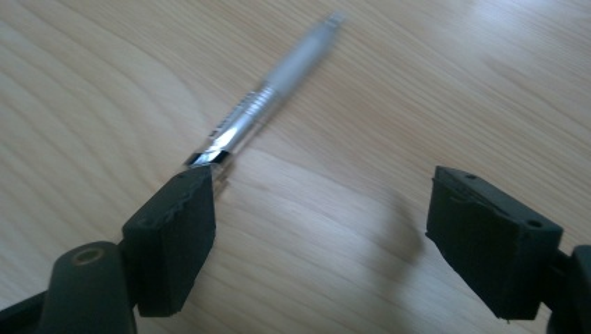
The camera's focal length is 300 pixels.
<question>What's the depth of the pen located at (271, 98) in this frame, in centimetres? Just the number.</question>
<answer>12.5</answer>
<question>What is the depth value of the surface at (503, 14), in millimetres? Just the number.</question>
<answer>153</answer>
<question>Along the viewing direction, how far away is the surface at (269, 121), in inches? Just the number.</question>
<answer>4.8</answer>
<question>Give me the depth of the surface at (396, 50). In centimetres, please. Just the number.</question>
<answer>13.9</answer>
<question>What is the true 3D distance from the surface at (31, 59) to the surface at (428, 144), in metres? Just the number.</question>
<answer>0.166</answer>
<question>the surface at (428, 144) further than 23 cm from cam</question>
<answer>No.</answer>
